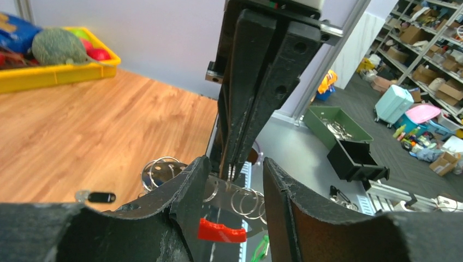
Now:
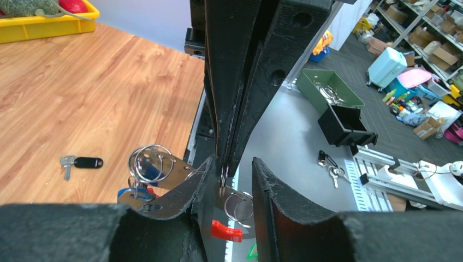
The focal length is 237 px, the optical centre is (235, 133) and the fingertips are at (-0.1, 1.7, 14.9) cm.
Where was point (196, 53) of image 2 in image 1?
[214, 80]
